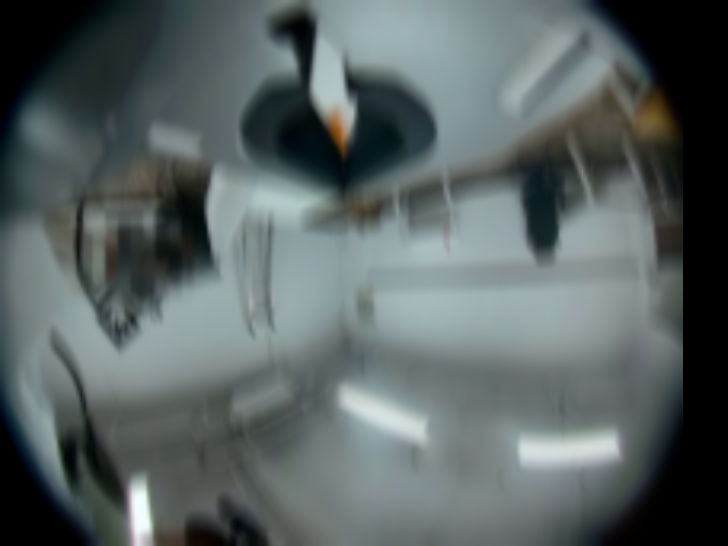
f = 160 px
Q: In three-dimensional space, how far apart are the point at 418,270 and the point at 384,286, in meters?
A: 0.64 m
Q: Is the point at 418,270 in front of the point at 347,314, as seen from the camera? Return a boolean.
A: True
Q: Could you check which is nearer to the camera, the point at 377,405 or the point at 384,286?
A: The point at 377,405
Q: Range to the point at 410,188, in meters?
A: 1.99 m
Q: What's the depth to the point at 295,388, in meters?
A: 2.30 m
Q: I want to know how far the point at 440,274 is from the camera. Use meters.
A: 2.15 m
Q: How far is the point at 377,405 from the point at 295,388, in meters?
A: 1.38 m
